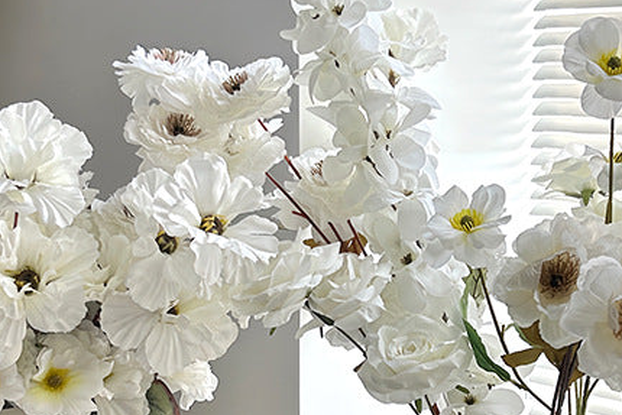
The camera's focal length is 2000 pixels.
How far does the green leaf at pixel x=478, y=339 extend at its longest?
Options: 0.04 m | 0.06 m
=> 0.06 m
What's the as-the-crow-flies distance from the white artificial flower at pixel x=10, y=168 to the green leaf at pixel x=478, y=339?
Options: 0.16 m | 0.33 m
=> 0.33 m
